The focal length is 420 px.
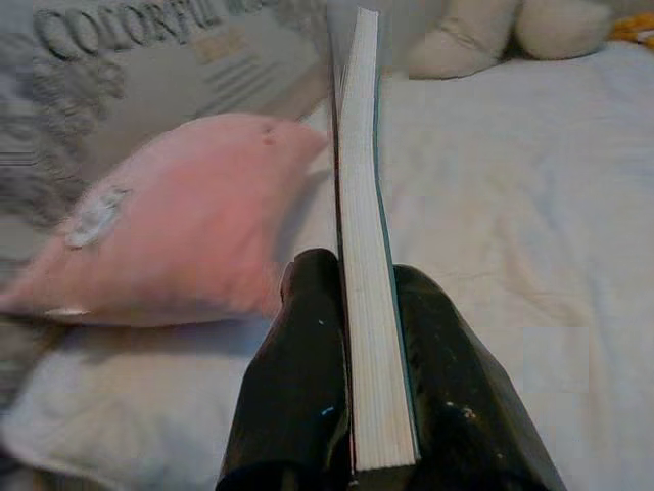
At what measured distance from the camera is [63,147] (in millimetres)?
526

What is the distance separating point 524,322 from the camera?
35.5 cm

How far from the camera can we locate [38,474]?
361 millimetres

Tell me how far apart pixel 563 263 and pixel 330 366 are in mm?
417

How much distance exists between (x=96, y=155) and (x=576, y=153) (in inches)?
26.37

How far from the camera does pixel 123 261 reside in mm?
355

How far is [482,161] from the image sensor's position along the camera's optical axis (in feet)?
2.034

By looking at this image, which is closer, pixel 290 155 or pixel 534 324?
pixel 534 324

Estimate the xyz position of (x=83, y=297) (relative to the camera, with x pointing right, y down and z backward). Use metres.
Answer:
(-0.212, 0.046, -0.362)

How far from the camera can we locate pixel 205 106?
2.489 ft

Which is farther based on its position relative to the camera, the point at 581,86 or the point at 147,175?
the point at 581,86

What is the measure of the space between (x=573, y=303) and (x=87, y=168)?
1.924 feet

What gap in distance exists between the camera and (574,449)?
0.274 metres

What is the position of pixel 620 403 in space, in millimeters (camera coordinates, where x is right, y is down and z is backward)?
(205, 111, -289)

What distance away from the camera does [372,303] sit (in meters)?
0.069

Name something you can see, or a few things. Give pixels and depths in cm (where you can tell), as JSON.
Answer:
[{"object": "book", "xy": [361, 205], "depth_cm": 8.2}, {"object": "grey printed cushion", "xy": [154, 82]}]

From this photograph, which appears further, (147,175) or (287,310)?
(147,175)

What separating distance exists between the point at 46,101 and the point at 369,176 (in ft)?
1.912
